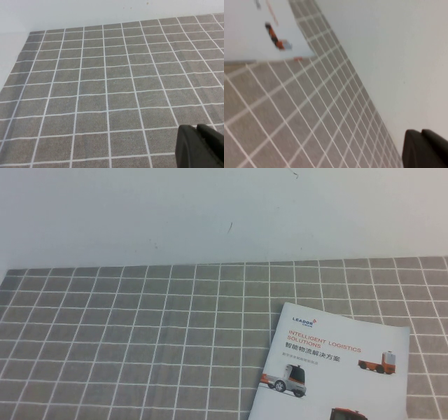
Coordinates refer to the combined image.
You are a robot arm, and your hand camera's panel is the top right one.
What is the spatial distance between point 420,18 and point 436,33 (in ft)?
0.163

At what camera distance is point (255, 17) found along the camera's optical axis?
1.036ft

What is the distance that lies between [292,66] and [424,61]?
329 mm

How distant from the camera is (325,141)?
370 mm

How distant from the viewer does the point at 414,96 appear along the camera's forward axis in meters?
0.568

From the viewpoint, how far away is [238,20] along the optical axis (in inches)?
11.26

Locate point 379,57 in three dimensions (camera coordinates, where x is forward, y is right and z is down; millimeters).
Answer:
(543, 121, -74)

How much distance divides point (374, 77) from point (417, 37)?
0.150 m

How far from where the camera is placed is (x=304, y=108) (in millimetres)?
346

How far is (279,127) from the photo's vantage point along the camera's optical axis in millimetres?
286

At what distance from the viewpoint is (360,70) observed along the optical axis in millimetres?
582

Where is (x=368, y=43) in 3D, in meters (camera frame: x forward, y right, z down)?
(0.534, 0.091, -0.108)

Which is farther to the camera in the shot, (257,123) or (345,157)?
(345,157)

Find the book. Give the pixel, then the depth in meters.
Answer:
[245,31], 0.287 meters

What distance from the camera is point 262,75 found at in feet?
0.948

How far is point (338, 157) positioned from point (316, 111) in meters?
0.100

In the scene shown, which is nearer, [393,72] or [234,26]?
[234,26]

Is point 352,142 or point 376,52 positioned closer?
point 352,142
